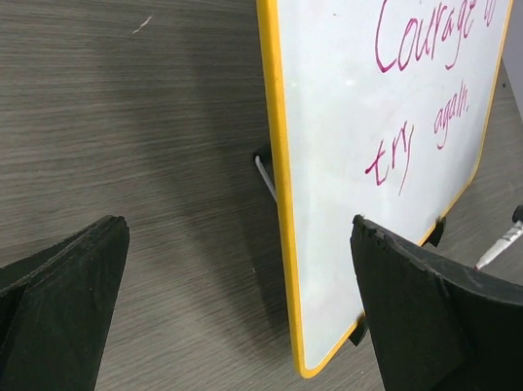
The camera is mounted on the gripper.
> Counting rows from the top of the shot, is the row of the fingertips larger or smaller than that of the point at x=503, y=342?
Smaller.
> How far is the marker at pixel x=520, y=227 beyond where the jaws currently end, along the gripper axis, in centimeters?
10.7 centimeters.
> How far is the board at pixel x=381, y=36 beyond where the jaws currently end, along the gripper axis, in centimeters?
10.4 centimeters.
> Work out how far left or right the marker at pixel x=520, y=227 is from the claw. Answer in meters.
Right by 0.258 meters.
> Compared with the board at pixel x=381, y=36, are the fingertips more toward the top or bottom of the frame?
Bottom.
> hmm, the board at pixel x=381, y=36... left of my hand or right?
Right.
